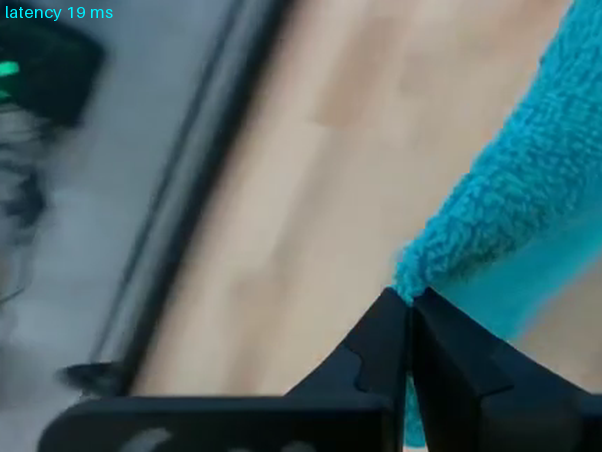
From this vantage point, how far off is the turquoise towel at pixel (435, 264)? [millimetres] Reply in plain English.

It's roughly 107 mm from the lens.

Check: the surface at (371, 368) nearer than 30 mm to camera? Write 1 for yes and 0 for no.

0

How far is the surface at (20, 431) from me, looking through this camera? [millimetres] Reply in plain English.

Close to 2422 mm.

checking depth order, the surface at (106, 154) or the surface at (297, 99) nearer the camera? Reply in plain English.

The surface at (297, 99), it seems.

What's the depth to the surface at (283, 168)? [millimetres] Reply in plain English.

I'd estimate 368 mm.

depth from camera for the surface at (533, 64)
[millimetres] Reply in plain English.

Roughly 253 mm.

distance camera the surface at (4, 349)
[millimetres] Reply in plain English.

Approximately 2675 mm.

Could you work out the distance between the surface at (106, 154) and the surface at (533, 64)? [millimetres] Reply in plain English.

About 2377 mm.

